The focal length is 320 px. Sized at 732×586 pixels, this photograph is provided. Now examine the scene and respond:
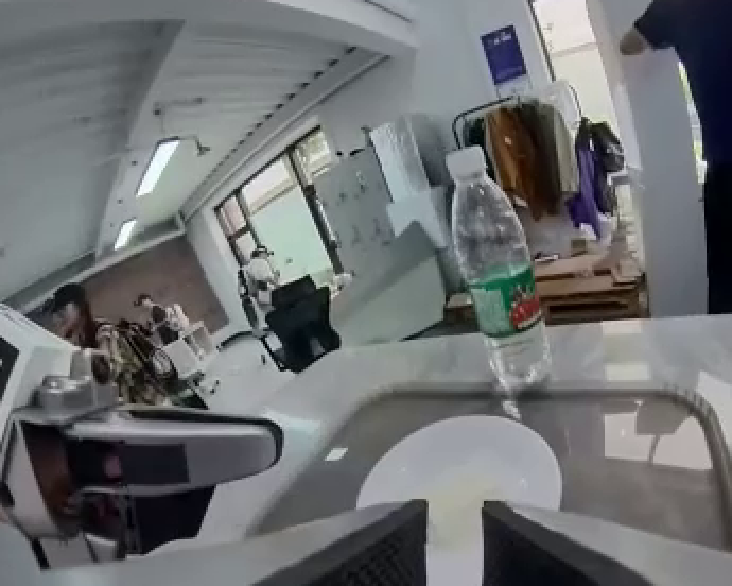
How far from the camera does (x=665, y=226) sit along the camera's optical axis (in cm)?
99.1

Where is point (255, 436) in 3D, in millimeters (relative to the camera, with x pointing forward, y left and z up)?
(167, 63, -76)

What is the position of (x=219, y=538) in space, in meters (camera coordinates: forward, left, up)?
(0.269, 0.163, -0.237)

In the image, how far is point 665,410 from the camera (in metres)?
0.170

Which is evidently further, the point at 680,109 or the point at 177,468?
the point at 680,109

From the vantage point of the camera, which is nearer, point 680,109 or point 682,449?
point 682,449

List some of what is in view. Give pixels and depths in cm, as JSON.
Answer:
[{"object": "plate", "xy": [461, 461], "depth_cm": 22.8}]

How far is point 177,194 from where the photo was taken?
5.178 metres

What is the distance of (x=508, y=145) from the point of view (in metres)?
2.157

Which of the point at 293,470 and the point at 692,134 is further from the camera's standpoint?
the point at 692,134

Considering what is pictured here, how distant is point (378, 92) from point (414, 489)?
143.84 inches

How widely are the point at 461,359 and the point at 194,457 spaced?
325 millimetres

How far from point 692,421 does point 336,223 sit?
3.545 metres

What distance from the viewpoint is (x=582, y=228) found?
2.194 m

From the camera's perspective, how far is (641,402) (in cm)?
19.2

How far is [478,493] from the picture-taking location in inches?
7.71

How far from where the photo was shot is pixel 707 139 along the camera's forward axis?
56.7 cm

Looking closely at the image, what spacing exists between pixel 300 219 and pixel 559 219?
3558 mm
